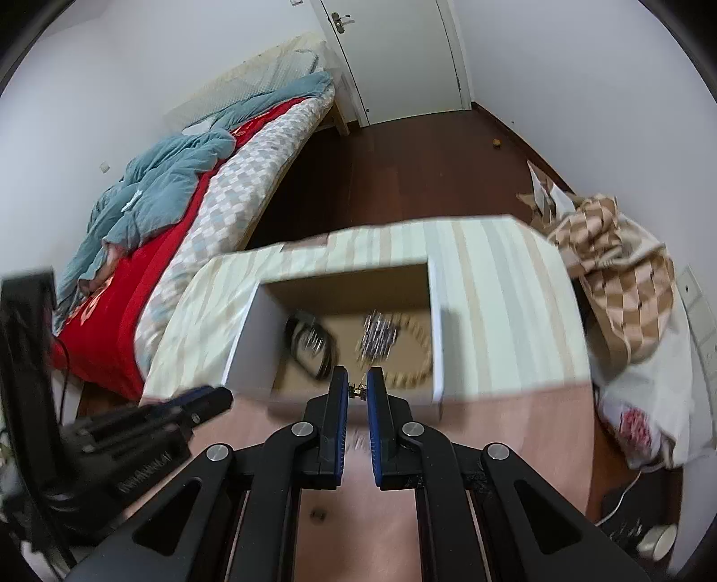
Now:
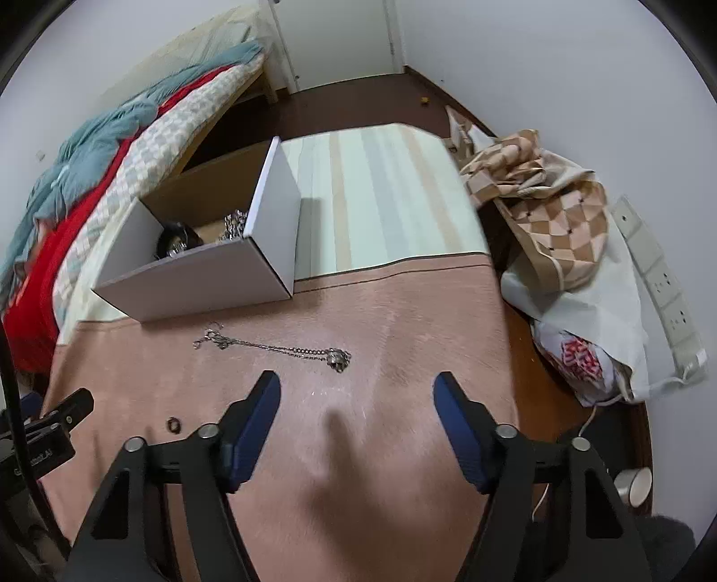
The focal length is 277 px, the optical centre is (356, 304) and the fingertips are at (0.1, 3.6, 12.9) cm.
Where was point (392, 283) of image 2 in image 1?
[524, 409]
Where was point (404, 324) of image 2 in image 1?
[530, 443]
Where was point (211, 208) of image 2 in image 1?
[342, 303]
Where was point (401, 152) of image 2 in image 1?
[527, 265]
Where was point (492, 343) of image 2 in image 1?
[585, 455]
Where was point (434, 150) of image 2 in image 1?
[554, 264]
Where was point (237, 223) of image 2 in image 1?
[377, 331]
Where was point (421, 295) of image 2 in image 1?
[544, 419]
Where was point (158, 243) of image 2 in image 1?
[284, 335]
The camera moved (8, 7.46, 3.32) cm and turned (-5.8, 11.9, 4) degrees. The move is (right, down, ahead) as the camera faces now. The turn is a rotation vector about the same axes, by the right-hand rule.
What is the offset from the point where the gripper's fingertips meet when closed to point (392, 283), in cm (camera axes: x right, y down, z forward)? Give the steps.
Same point in image 1: (524, 409)
Lens distortion: too large to triangulate
Depth by eye ≈ 19.2 cm
Right of the camera = (x − centre x) × depth ÷ focal length = (392 − 356) × 19.2 ÷ 277 = 2.5 cm
Down from the camera = (y − centre y) × depth ÷ focal length = (283 − 304) × 19.2 ÷ 277 = -1.5 cm
Offset = (right, down, depth) − fingertips = (2.5, -1.5, 19.2) − (0.1, 3.6, 12.9) = (2.4, -5.1, 6.3) cm
Between the fingers? no
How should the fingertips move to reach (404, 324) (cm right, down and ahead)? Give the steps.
Same point in image 1: (530, 443)
Lens distortion: too large to triangulate
Depth by eye ≈ 17.6 cm
Right of the camera = (x − centre x) × depth ÷ focal length = (404 − 356) × 17.6 ÷ 277 = 3.0 cm
Down from the camera = (y − centre y) × depth ÷ focal length = (324 − 304) × 17.6 ÷ 277 = 1.3 cm
Offset = (right, down, depth) − fingertips = (3.0, 1.3, 17.6) − (0.1, 3.6, 12.9) = (2.9, -2.3, 4.7) cm
Between the fingers? no
